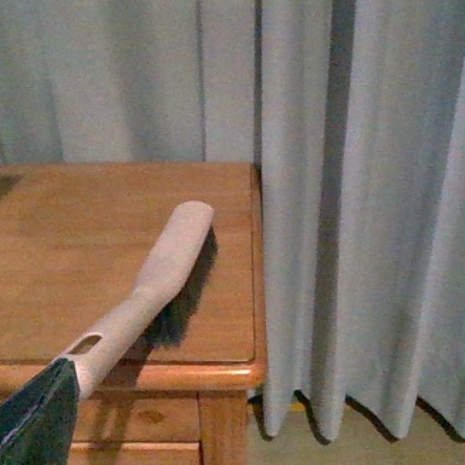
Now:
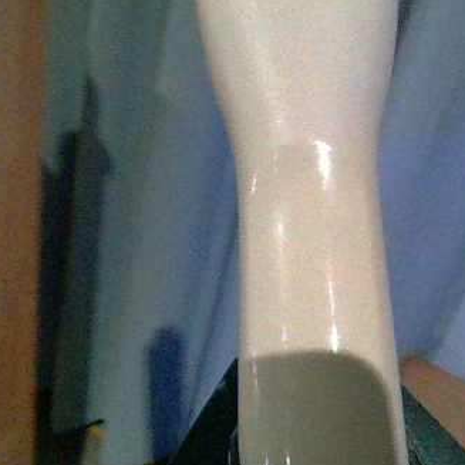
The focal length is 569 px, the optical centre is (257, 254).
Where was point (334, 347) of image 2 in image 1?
moved
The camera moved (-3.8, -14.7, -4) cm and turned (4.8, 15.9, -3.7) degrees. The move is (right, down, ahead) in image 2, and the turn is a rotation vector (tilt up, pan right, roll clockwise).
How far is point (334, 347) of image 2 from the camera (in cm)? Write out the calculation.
In image 1: it moved, so can't triangulate
Depth by eye ≈ 7.6 cm
